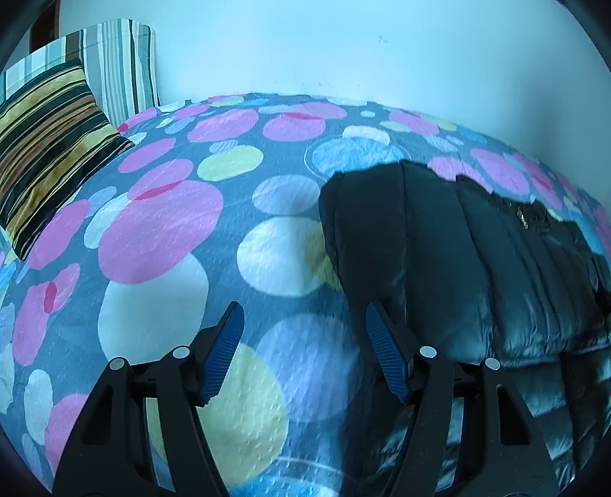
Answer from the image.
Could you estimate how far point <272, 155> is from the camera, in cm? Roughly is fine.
Point <272, 155> sits about 32 cm away.
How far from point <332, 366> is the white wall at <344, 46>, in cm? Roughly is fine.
The distance is about 67 cm.
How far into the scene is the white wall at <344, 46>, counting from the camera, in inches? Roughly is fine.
It's roughly 17 in from the lens.
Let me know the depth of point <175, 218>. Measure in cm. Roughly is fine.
I'd estimate 23 cm.
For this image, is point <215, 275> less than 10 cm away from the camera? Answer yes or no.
no
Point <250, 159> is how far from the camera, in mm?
That's 320 mm.
